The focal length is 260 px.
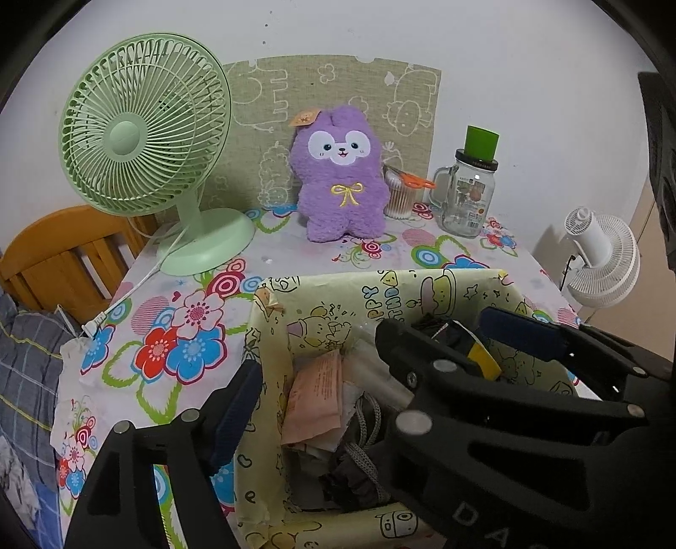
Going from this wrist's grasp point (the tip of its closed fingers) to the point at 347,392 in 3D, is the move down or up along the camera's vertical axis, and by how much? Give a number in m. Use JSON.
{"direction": "down", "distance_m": 0.028}

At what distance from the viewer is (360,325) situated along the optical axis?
0.651 feet

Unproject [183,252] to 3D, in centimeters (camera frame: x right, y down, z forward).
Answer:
(-22.7, -6.2, 32.4)

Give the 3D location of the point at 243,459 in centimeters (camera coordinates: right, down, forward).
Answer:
(-4.2, 7.0, 9.0)

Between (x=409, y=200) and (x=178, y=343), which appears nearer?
(x=178, y=343)

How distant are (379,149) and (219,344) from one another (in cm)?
34.9

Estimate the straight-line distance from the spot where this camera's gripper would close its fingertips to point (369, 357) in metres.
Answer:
0.05

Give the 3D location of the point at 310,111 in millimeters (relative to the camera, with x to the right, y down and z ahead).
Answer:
(-49, -292, 336)

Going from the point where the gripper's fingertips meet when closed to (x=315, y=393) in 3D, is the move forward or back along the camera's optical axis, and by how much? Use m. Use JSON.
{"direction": "forward", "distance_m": 0.030}

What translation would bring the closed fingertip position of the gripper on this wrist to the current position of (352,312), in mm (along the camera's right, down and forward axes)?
(8, -22, 58)

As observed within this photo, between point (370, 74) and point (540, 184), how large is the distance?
50.7cm

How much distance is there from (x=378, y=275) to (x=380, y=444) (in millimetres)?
108

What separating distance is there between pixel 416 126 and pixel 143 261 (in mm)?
538

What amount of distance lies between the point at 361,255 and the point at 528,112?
52.3 cm

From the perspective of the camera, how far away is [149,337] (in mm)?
243

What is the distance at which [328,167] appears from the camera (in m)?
0.33

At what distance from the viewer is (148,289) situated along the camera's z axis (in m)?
0.30

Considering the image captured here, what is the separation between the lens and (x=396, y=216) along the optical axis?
0.44 meters

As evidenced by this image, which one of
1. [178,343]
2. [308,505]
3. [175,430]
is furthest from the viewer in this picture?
[178,343]

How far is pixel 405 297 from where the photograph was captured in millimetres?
188

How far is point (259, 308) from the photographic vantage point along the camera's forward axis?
152 millimetres

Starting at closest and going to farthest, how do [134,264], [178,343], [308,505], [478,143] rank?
1. [308,505]
2. [178,343]
3. [478,143]
4. [134,264]

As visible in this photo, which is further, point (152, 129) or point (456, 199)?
point (456, 199)

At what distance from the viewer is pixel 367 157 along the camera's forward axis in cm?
33.8

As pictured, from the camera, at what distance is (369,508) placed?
0.341 feet

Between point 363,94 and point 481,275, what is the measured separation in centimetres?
36.6

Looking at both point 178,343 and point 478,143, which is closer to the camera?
point 178,343
